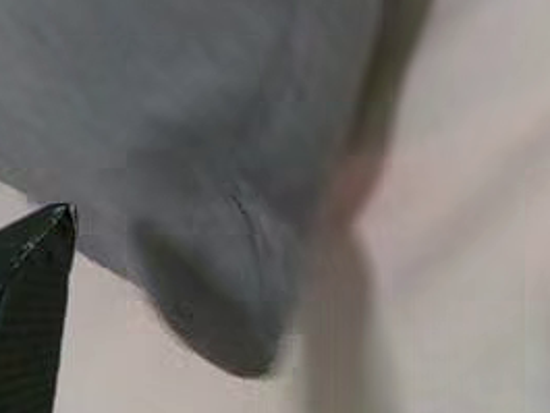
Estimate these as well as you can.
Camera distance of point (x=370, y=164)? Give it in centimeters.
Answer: About 17.0 centimeters.
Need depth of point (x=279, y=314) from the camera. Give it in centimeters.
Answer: About 17.0 centimeters.
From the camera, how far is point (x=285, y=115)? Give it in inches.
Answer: About 6.4 inches.
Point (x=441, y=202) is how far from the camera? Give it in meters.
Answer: About 0.163 meters.
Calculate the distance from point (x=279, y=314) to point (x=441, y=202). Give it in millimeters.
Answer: About 39 millimeters.
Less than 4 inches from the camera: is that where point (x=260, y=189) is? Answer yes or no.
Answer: No.
